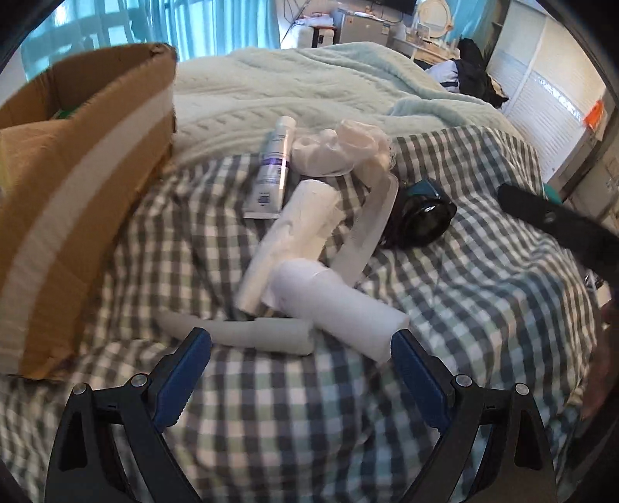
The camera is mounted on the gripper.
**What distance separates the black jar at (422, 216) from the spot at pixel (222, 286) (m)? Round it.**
I get 0.18m.

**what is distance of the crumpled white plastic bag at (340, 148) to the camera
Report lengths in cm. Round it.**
Depth: 19cm.

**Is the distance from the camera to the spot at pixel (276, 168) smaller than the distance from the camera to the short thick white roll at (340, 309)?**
no

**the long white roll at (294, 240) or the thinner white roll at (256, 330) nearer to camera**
The thinner white roll is closest.

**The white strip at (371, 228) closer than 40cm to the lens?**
yes

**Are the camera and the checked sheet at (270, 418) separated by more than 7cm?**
yes

